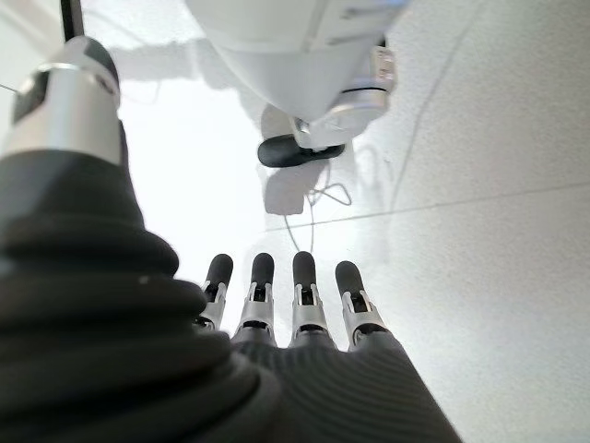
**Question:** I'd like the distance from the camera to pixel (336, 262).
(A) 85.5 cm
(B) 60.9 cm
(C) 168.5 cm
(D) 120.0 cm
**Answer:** (B)

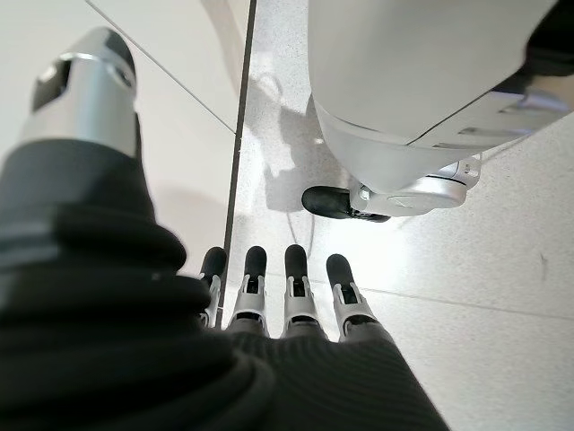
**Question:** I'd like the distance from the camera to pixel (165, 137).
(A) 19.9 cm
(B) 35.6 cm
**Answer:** (B)

